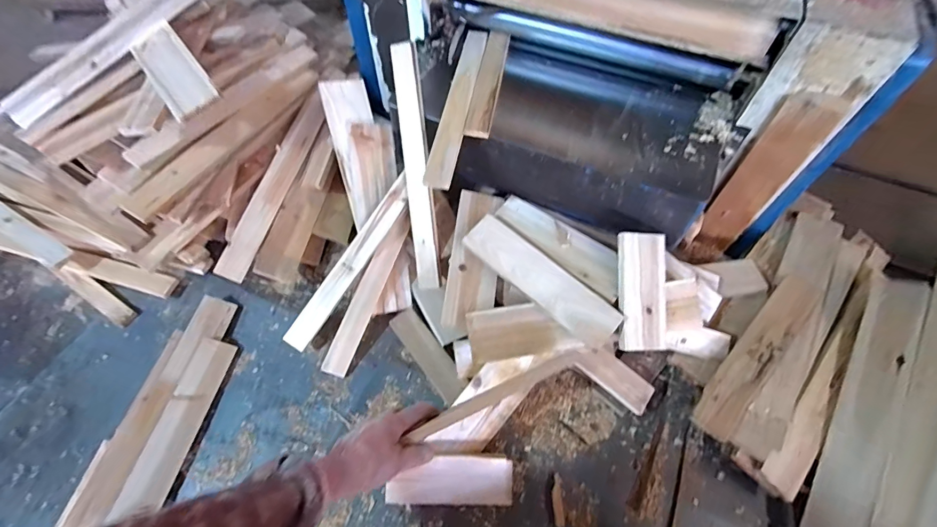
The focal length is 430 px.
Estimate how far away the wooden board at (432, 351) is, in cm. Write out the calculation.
Edges: (399, 312), (457, 396)
Actual size: about 17.9 cm
Size in the image = sqrt((457 - 399)^2 + (396 - 312)^2) = 102 px
Depth = focal length * actual size / size in the image = 430 * 17.9 / 102 = 75.5 cm
